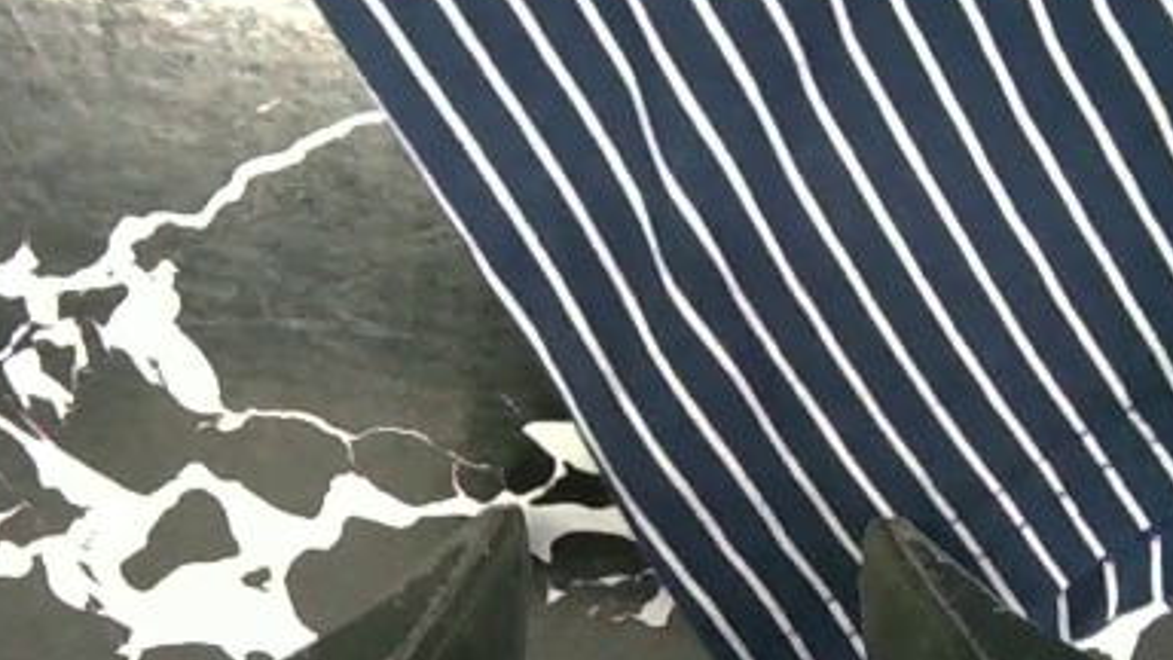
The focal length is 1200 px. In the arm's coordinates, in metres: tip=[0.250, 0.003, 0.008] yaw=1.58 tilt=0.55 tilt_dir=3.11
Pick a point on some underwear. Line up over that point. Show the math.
Underwear: at (1046, 102)
Where the gripper would land: (694, 532)
Offset right in the image ≈ 0.040 m
Offset up in the image ≈ 0.053 m
Image right, in the arm's axes = (cos(yaw), sin(yaw)) = (cos(1.58), sin(1.58)) = (-0.009, 1.000)
Image up, in the arm's axes = (-sin(yaw), cos(yaw)) = (-1.000, -0.009)
Move = offset right × image right + offset up × image up = 0.040 × (-0.009, 1.000) + 0.053 × (-1.000, -0.009) = (-0.053, 0.040) m
Target = tip + move = (0.250, 0.003) + (-0.053, 0.040) = (0.197, 0.043) m
Distance to move = √((-0.053)² + 0.040²) = 0.066 m
Lined up already (within 0.02 m)? 0.066 ≥ 0.02, so no
